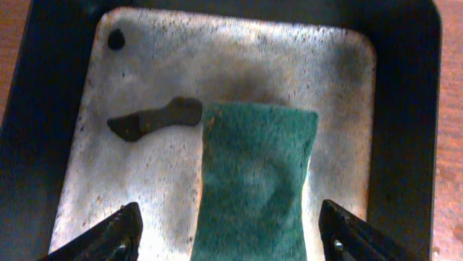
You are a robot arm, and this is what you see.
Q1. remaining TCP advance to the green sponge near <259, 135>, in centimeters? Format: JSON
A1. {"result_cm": 2.7}

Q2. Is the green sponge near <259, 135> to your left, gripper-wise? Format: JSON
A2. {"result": false}

